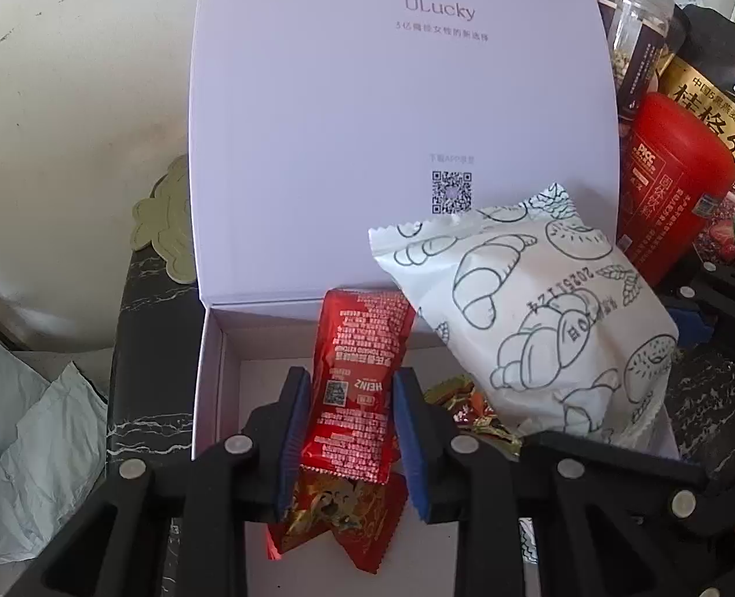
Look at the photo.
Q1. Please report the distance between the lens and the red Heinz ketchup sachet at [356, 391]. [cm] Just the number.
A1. 12.4

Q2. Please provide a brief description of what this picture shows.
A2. A black robotic gripper is positioned over an open box on a dark marbled surface, with several packaged food items in and around the box.

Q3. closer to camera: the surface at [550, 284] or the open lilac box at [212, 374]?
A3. surface at [550, 284]

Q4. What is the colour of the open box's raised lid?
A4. Pale lilac

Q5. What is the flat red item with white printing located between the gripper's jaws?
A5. A Heinz tomato ketchup sachet

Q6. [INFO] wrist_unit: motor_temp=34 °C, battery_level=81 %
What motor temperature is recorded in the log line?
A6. 34 °C

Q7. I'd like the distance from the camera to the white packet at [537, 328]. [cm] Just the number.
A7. 8.2

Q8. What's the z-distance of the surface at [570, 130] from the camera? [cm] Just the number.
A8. 14.7

